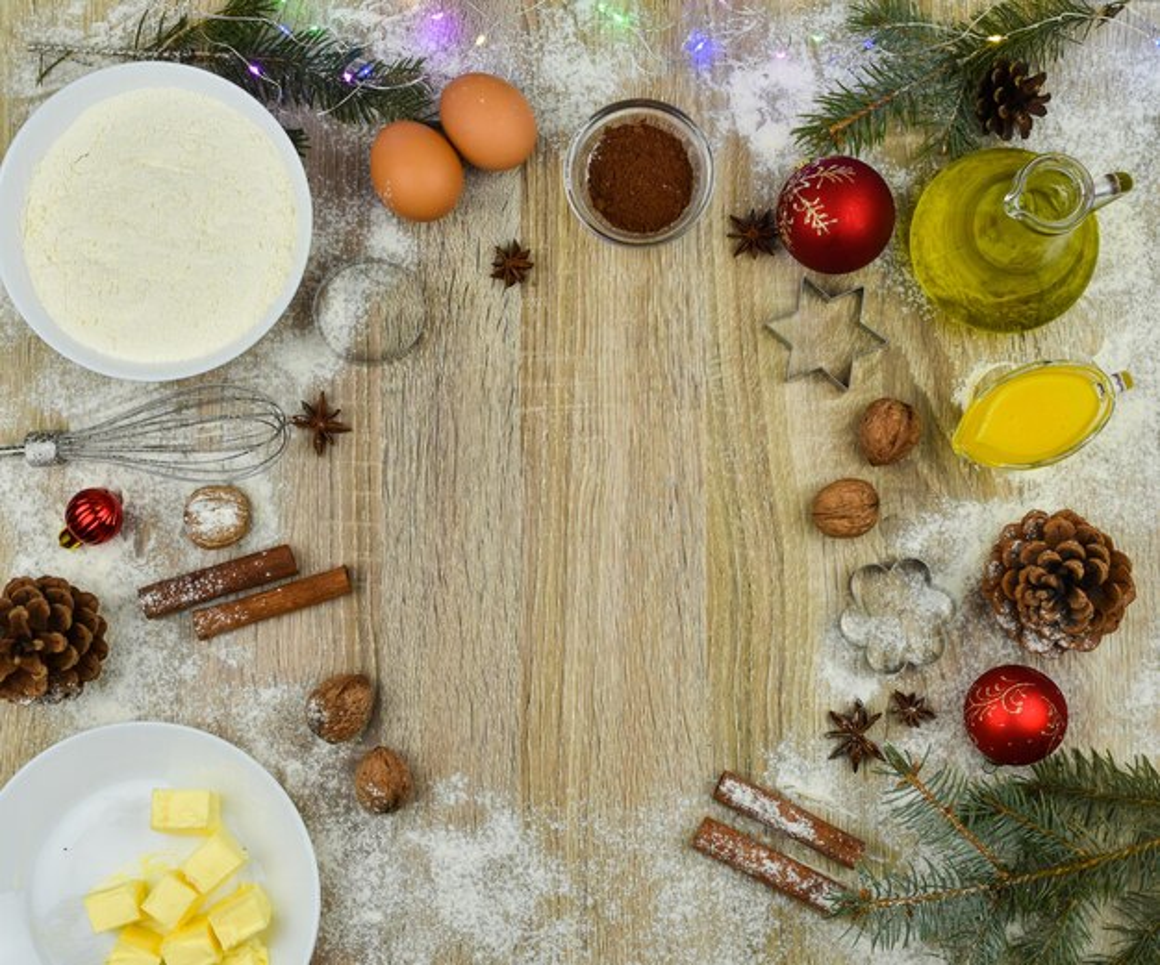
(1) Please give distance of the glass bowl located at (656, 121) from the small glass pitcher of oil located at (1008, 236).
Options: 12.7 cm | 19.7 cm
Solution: 19.7 cm
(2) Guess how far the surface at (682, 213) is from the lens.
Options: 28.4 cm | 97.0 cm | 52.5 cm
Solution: 97.0 cm
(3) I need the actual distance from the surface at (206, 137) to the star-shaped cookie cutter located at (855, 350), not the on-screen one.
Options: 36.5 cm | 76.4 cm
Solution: 36.5 cm
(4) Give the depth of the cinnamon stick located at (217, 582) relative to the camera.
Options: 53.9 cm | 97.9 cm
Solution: 97.9 cm
